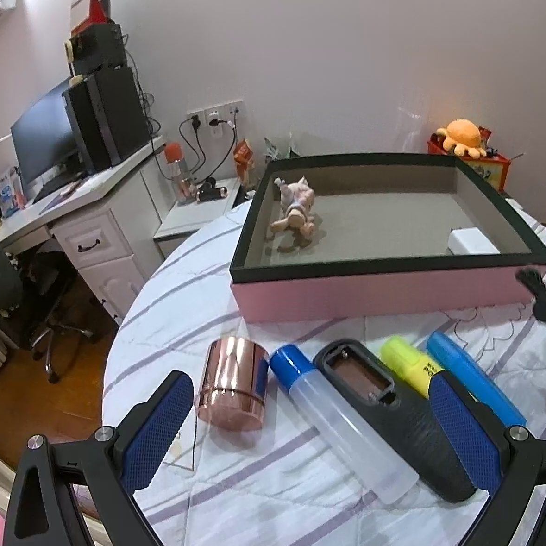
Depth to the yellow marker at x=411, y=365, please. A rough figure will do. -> 18 centimeters.
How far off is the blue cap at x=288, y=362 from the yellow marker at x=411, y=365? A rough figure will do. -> 9 centimeters.
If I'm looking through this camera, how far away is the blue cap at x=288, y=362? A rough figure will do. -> 18 centimeters.
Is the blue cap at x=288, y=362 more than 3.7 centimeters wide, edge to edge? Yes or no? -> No.
